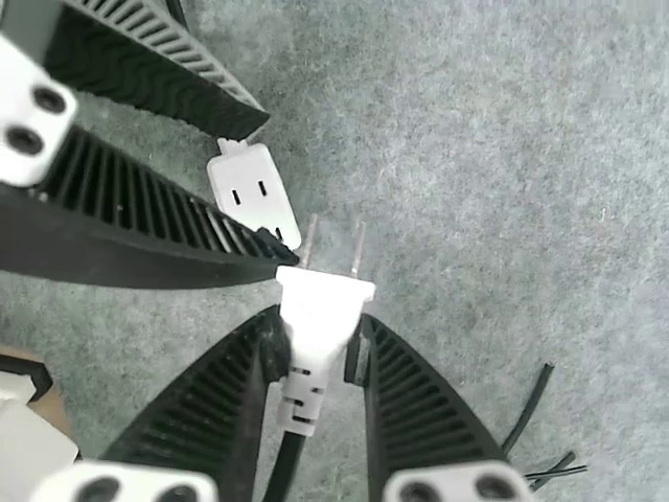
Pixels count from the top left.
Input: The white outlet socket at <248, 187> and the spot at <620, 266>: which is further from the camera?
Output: the spot at <620, 266>
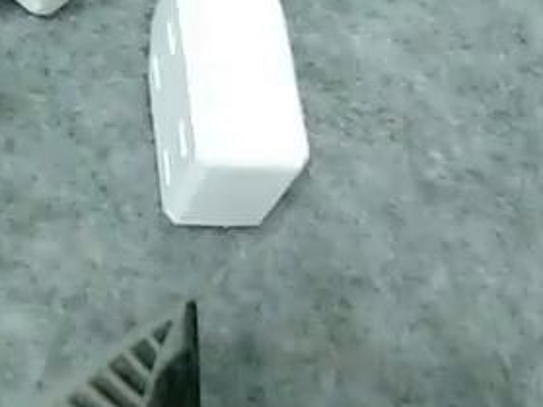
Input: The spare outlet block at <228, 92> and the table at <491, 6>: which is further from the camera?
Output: the table
